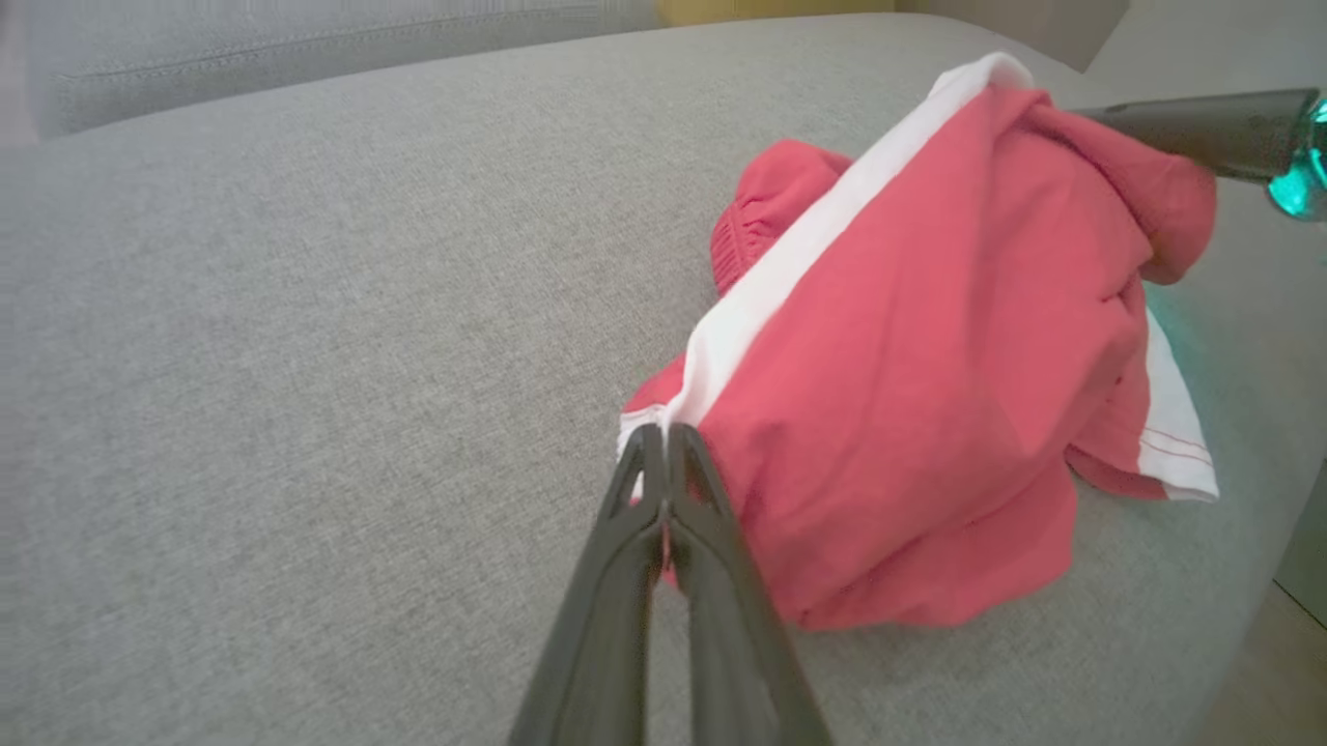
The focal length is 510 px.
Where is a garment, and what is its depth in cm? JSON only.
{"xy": [928, 361], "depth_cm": 9.6}
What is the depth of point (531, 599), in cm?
12.9
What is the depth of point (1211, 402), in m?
0.224
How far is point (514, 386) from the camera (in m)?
0.160
